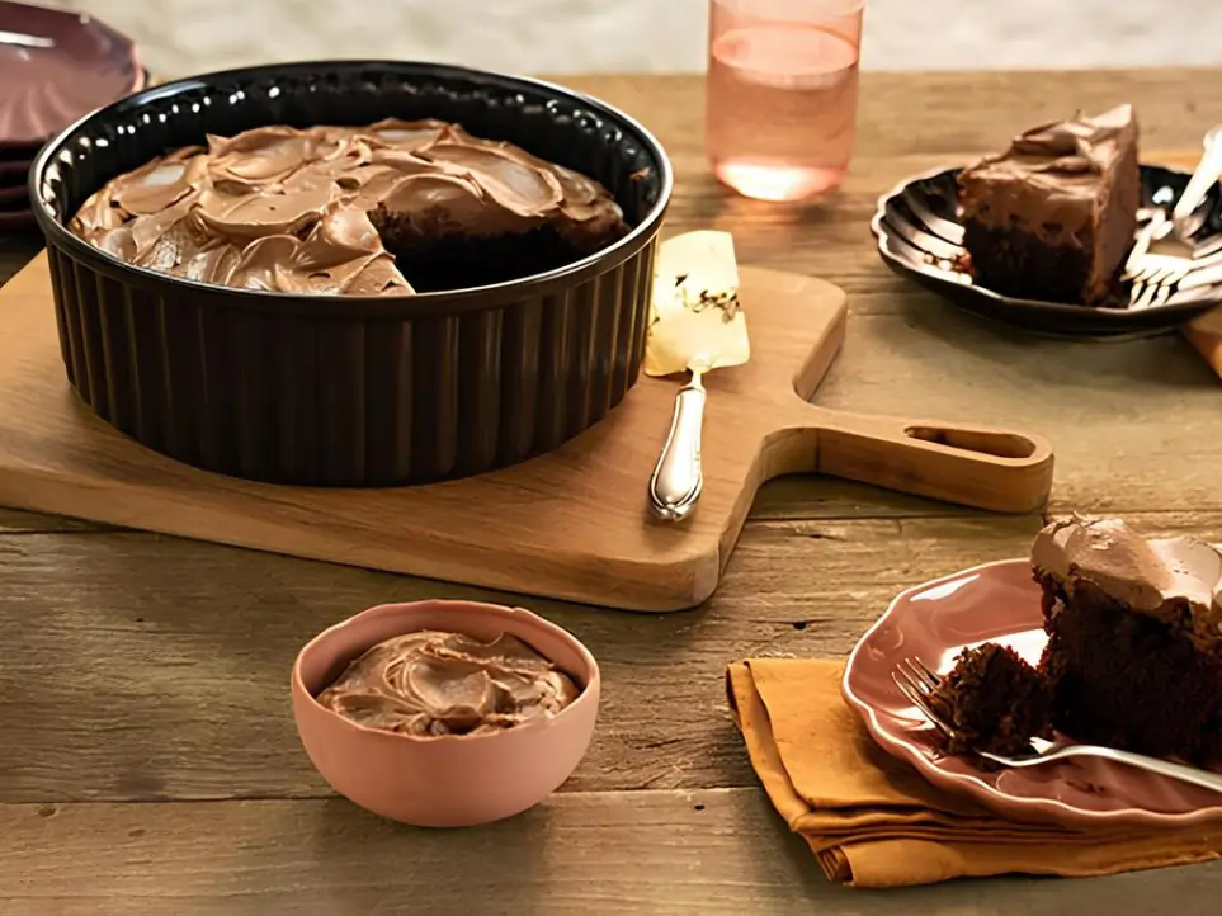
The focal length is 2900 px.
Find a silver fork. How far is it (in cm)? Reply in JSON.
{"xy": [1213, 780], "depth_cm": 96.4}
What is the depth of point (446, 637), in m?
0.980
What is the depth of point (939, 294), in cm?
131.9
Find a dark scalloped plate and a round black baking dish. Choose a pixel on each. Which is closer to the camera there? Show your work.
Dark scalloped plate: pixel (946, 272), depth ≈ 132.7 cm
Round black baking dish: pixel (350, 345), depth ≈ 108.8 cm
Comparison: 108.8 < 132.7
Answer: round black baking dish
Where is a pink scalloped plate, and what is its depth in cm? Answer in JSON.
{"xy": [1006, 609], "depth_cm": 105.2}
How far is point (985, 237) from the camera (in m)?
1.290
